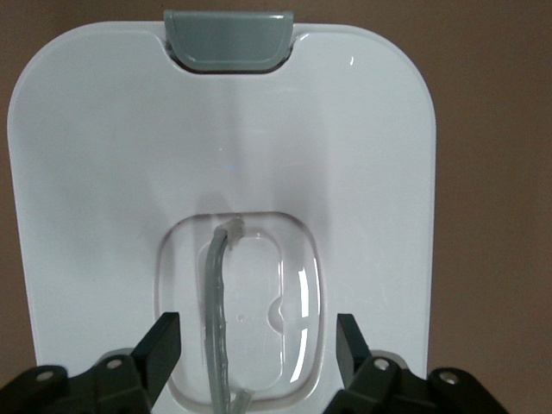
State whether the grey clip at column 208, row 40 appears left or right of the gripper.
left
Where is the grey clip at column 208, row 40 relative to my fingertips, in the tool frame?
2.4 cm left, then 14.5 cm up, then 1.2 cm forward
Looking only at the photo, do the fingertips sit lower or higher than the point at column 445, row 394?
higher
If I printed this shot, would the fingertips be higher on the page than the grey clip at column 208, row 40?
no
